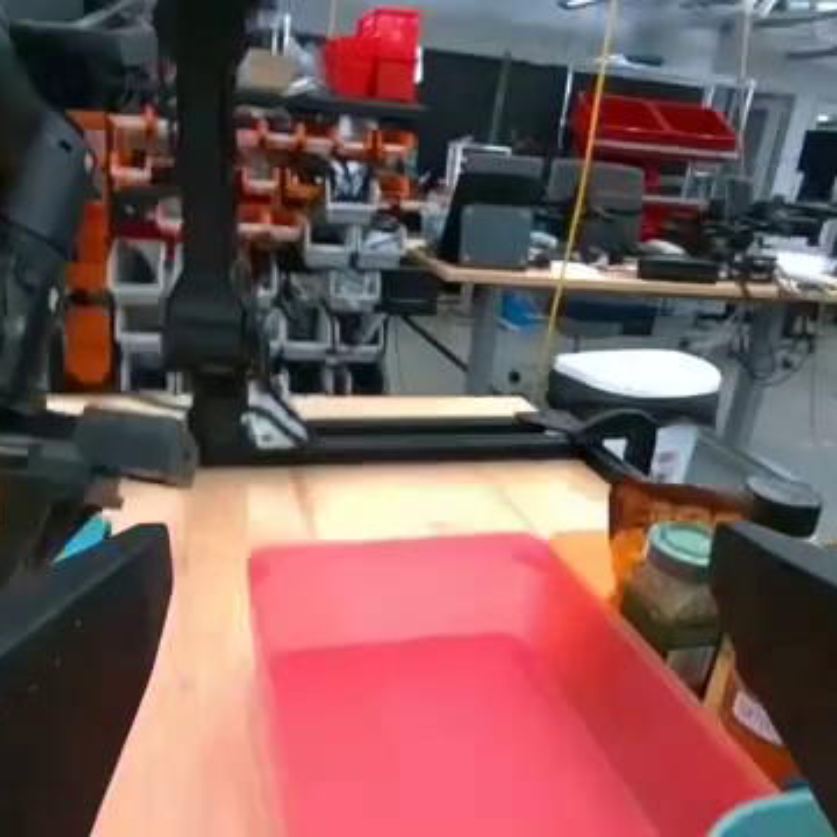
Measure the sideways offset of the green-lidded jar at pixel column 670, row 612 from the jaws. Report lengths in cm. 14.5 cm to the right
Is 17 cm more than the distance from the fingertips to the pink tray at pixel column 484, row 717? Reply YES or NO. NO
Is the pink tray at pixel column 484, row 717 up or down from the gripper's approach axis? down
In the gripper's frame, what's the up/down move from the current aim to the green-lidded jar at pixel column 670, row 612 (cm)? 17.0 cm down
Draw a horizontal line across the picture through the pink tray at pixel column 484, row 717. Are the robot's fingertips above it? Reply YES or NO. YES
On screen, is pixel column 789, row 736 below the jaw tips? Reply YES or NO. YES
